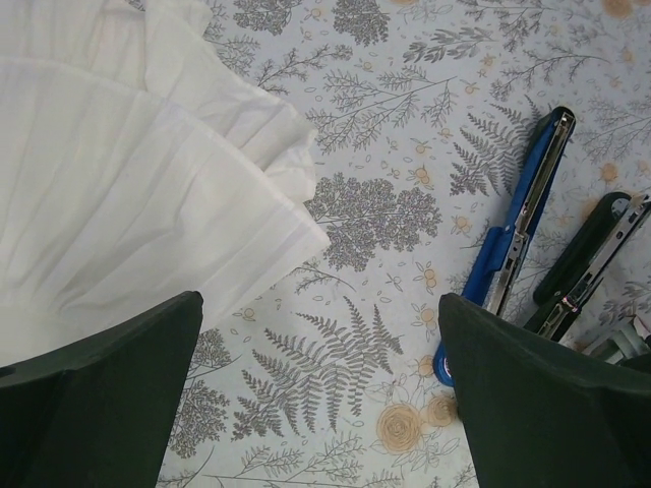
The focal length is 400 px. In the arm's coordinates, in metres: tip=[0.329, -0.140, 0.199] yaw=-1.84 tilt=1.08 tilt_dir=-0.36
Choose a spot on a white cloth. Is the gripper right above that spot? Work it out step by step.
White cloth: at (157, 177)
Going straight down, the gripper lands at: (281, 313)
Error right in the picture ≈ -0.097 m
Error up in the picture ≈ 0.098 m
Picture right, in the arm's axes = (cos(yaw), sin(yaw)) = (cos(-1.84), sin(-1.84)) = (-0.266, -0.964)
Picture up, in the arm's axes = (-sin(yaw), cos(yaw)) = (0.964, -0.266)
Move = error right * picture right + error up * picture up = -0.097 * (-0.266, -0.964) + 0.098 * (0.964, -0.266) = (0.120, 0.067) m
Target = tip + move = (0.329, -0.140) + (0.120, 0.067) = (0.449, -0.073) m
Length of the move = sqrt(0.120^2 + 0.067^2) = 0.137 m
Lined up (within 0.02 m)? 0.137 >= 0.02, so no
